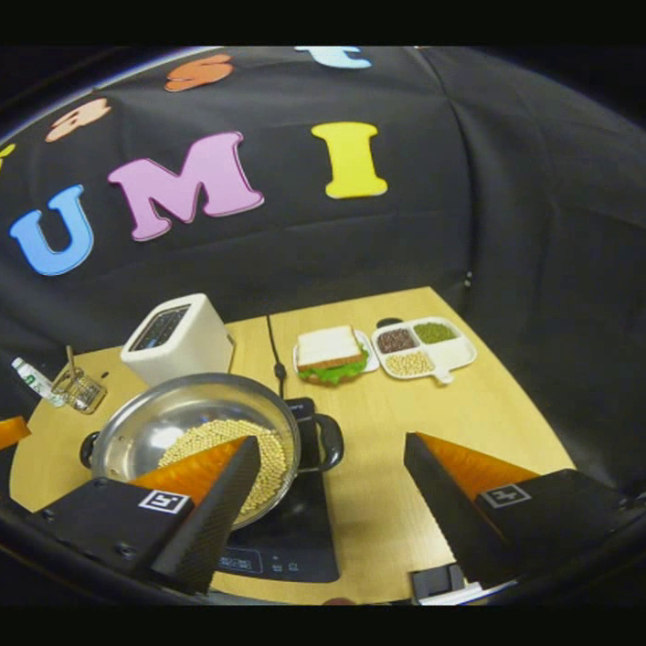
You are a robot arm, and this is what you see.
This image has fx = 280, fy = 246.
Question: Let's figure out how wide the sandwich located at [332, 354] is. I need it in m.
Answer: I'd say 0.101 meters.

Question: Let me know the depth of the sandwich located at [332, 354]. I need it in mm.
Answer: 394 millimeters or so.

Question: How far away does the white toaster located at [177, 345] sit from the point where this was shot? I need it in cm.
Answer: Looks like 35.1 centimeters.

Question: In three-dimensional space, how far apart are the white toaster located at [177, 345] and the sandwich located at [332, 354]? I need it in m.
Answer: It's about 0.224 meters.

